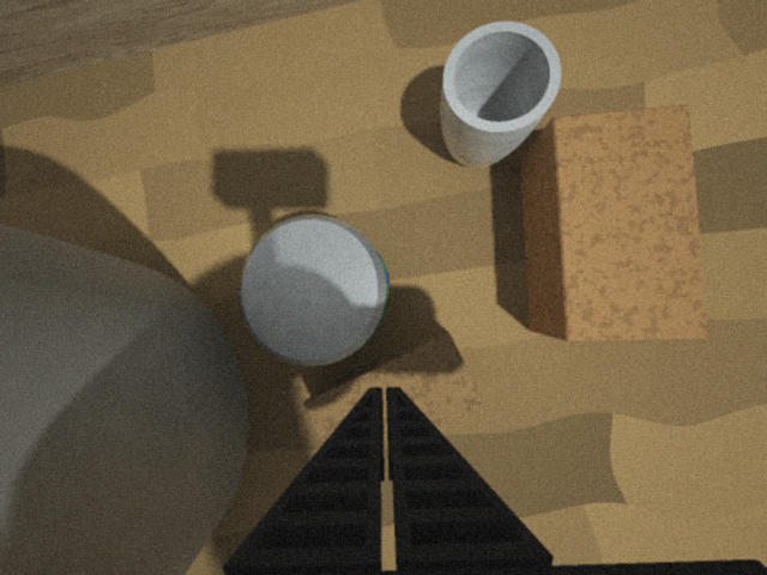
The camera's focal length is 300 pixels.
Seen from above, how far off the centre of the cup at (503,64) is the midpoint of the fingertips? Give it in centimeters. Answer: 15
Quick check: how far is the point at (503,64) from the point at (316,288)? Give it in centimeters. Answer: 15
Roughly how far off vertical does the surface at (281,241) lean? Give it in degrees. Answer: 90
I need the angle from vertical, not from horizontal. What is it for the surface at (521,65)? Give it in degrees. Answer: 2
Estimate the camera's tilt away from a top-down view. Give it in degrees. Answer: 7
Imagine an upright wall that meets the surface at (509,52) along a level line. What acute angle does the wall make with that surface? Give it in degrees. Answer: 1
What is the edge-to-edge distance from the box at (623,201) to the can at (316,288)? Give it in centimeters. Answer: 8
